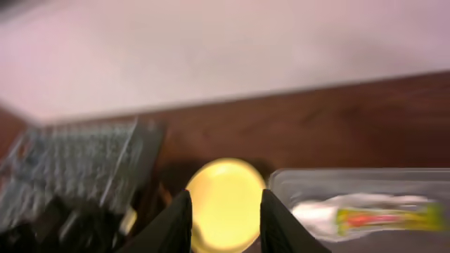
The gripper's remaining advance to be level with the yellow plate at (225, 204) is 0.289 m.
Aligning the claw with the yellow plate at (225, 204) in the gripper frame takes 0.003 m right and 0.274 m down.
